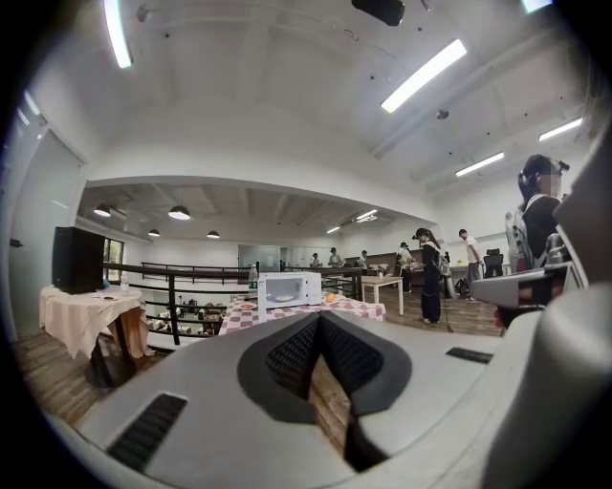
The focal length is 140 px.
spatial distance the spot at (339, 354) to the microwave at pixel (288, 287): 4 ft
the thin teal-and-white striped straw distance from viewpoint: not in view
